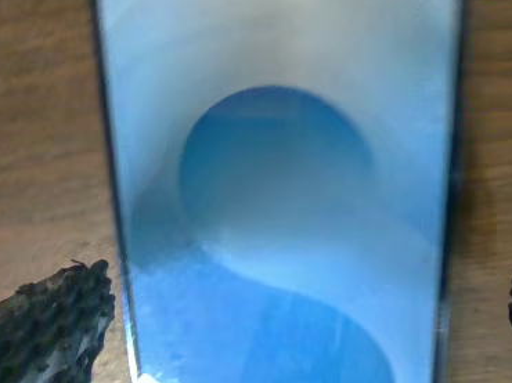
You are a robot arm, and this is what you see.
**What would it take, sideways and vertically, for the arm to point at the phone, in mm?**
To aim the arm at the phone, jog it 7 millimeters to the left and 49 millimeters up.

